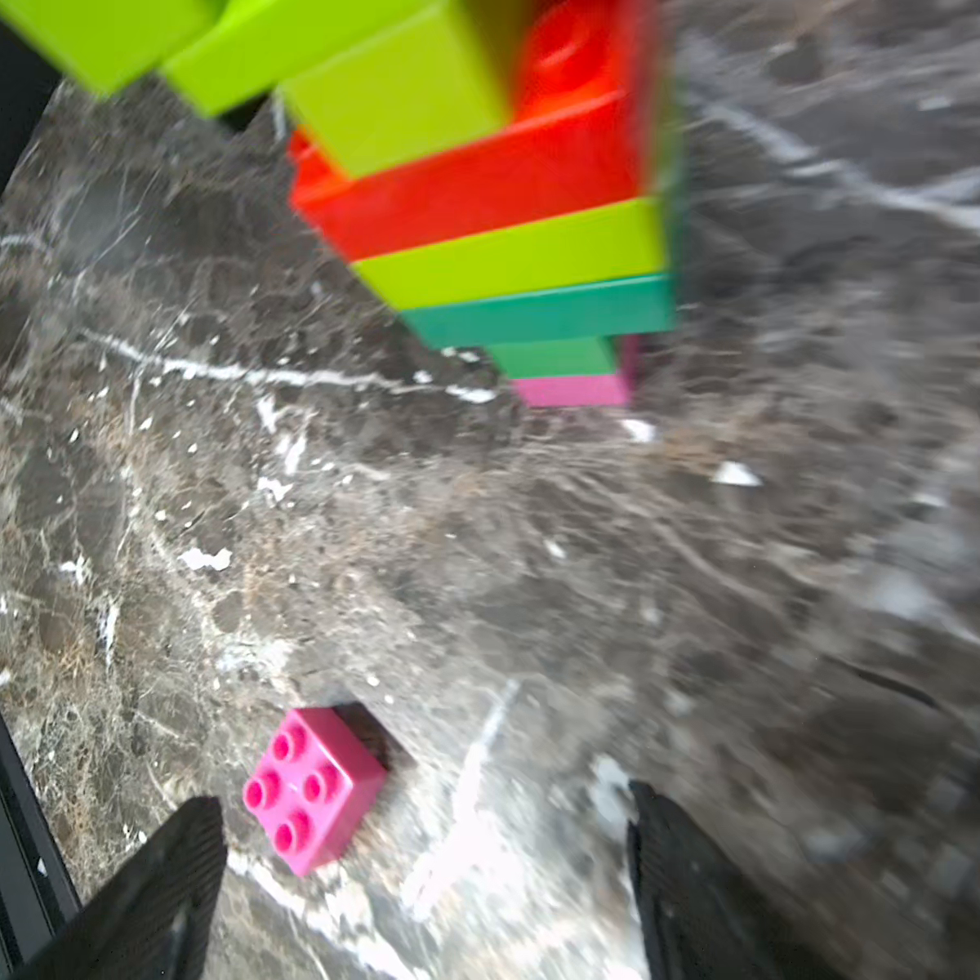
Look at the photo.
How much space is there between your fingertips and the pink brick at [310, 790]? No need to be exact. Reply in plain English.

Measured at the fingertips, my distance to the pink brick at [310, 790] is 8 centimeters.

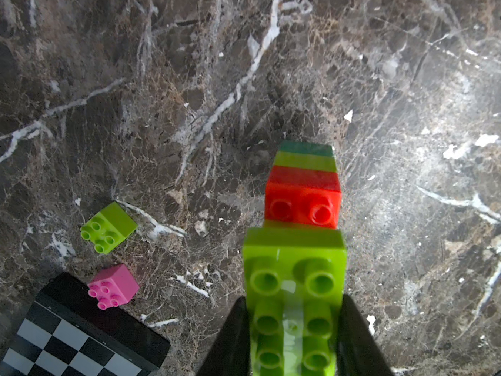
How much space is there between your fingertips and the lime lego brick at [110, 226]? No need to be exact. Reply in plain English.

Measured at the fingertips, my distance to the lime lego brick at [110, 226] is 20 centimeters.

